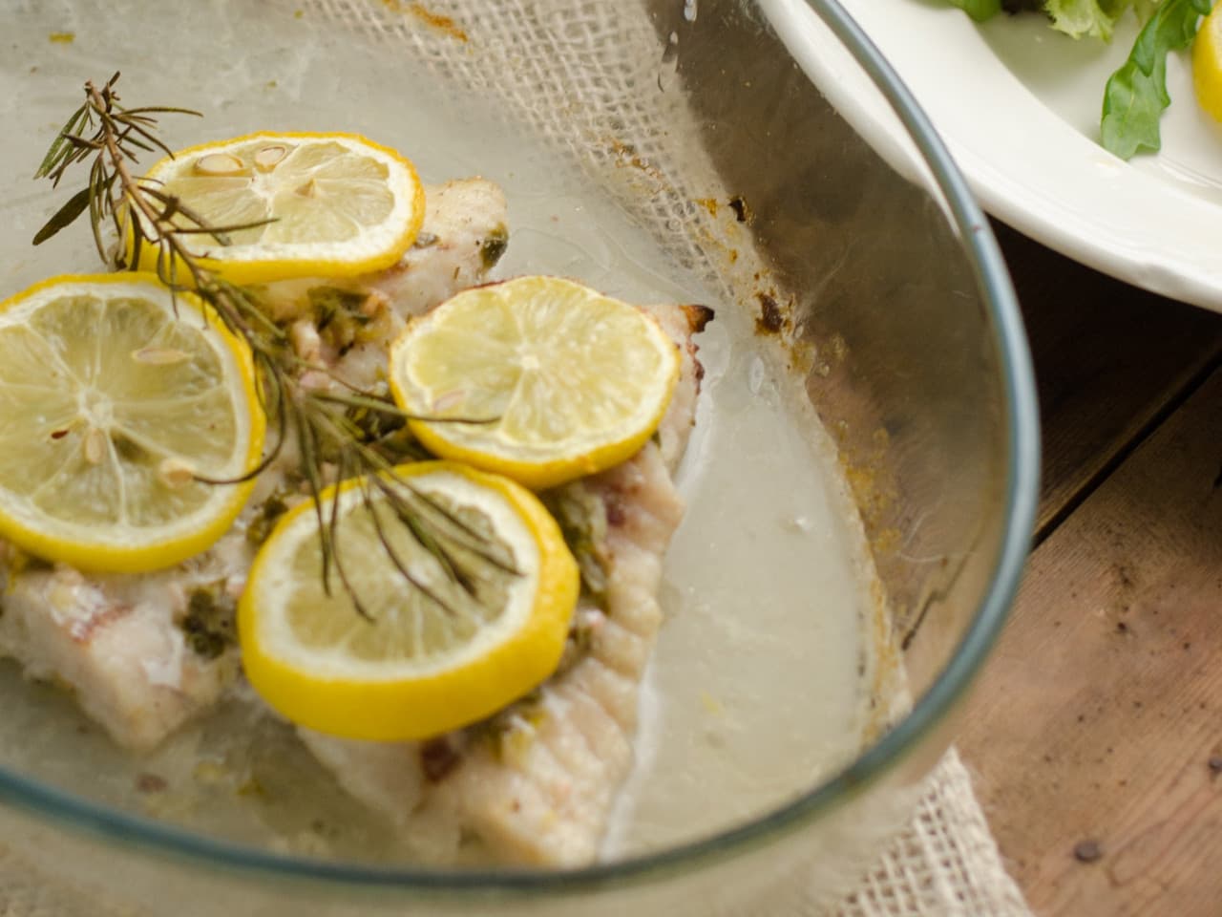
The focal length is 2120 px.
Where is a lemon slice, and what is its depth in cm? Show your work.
Pixel: (405, 621)
Edge pixels: (243, 658), (576, 563)
Span in pixels = √((576 − 243)² + (658 − 563)²) = 346 px
Physical span ≈ 5.8 cm
Depth = focal length × physical span ÷ span in pixels = 2120 × 5.8 ÷ 346 = 35.5 cm
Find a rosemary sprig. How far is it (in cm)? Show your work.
Pixel: (269, 344)
Edge pixels: (68, 120), (474, 597)
Span in pixels = √((474 − 68)² + (597 − 120)²) = 626 px
Physical span ≈ 11.6 cm
Depth = focal length × physical span ÷ span in pixels = 2120 × 11.6 ÷ 626 = 39.3 cm
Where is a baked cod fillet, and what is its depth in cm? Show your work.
Pixel: (572, 712)
Edge pixels: (454, 859), (709, 315)
Span in pixels = √((709 − 454)² + (859 − 315)²) = 601 px
Physical span ≈ 10.4 cm
Depth = focal length × physical span ÷ span in pixels = 2120 × 10.4 ÷ 601 = 36.7 cm
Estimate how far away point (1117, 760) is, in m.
0.416
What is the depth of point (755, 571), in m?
0.407
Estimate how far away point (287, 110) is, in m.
0.484
